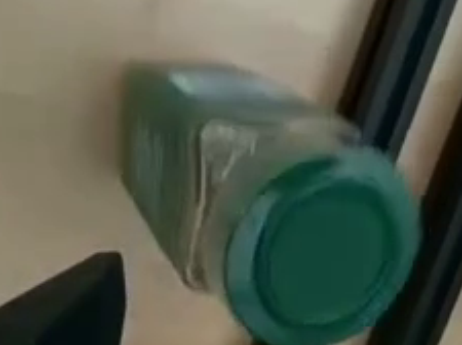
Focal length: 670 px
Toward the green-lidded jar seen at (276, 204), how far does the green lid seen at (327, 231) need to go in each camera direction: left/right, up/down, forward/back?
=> left by 1.1 cm; up by 0.6 cm; back by 0.5 cm
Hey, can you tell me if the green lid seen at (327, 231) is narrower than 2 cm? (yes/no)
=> no
